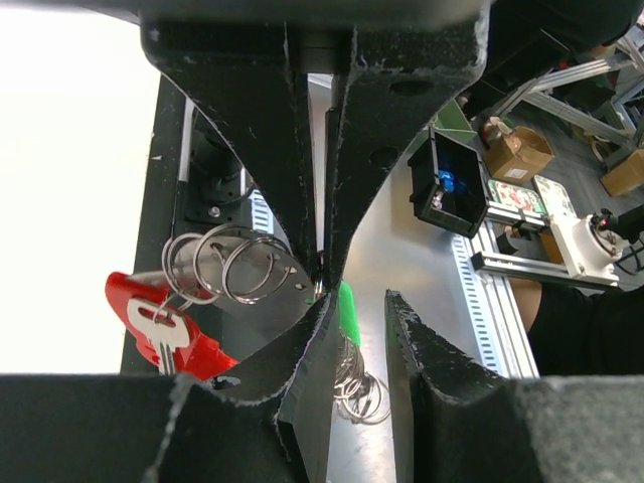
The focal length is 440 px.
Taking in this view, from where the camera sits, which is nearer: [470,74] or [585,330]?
[470,74]

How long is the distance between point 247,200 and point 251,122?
53.7 cm

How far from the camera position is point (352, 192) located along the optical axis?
4.44 inches

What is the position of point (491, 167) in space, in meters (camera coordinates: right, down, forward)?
(1.024, -0.447, 2.543)

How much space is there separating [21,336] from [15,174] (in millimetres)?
184

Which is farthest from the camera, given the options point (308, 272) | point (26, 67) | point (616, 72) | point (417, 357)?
point (616, 72)

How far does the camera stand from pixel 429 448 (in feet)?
0.168

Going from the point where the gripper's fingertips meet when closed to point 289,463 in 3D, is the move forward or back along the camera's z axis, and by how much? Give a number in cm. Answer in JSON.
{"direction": "back", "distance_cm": 8.8}

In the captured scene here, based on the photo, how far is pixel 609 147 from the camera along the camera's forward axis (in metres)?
3.593

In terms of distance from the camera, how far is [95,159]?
551mm

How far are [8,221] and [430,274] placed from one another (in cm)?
55.2

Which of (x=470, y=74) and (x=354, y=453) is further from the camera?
(x=354, y=453)

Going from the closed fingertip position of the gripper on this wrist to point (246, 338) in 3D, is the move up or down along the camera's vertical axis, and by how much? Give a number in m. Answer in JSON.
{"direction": "down", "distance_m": 0.093}

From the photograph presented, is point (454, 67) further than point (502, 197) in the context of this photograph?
No

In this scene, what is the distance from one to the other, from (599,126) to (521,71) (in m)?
2.078

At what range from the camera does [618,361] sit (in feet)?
2.695

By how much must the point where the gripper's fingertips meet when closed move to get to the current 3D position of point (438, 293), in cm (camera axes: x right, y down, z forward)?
(17.4, 6.4, 54.3)

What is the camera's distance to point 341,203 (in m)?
0.118

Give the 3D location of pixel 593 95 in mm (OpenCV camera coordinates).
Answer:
(2070, -1122, 3121)

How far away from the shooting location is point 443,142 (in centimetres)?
79.5

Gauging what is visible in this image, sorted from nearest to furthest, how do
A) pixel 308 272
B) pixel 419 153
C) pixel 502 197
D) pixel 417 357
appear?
1. pixel 417 357
2. pixel 308 272
3. pixel 419 153
4. pixel 502 197

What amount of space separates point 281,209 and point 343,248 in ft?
0.087

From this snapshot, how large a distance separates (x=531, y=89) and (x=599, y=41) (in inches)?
49.01

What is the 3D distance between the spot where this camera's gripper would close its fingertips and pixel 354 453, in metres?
0.421

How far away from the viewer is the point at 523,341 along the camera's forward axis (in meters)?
0.722

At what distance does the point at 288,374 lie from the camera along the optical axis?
7.8cm

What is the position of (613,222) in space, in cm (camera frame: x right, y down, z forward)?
(58.1, -3.8, 81.0)
